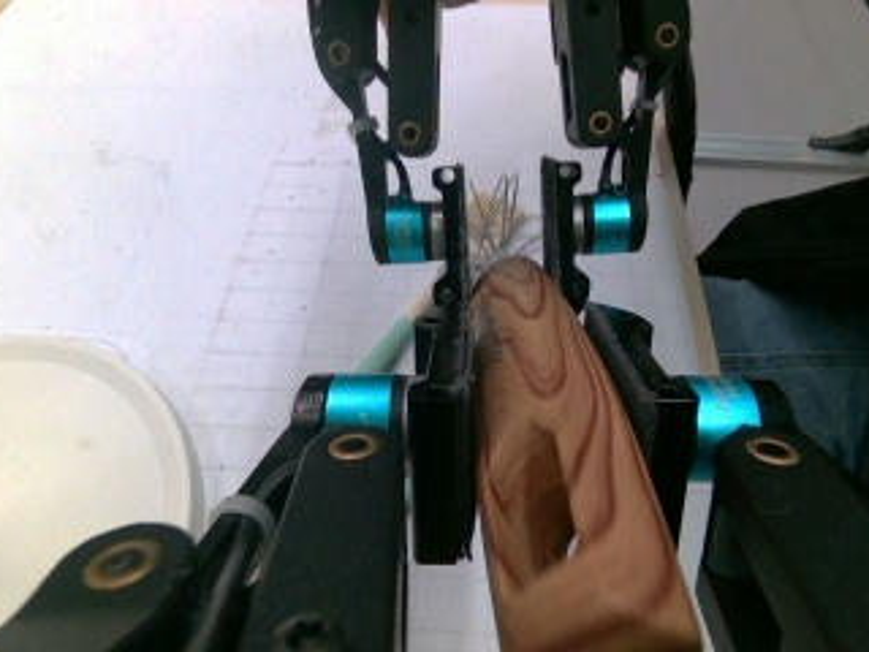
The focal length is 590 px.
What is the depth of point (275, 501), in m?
0.07
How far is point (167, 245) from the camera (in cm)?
32.8
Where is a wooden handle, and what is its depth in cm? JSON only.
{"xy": [590, 599], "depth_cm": 5.9}
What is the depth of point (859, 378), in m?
0.36
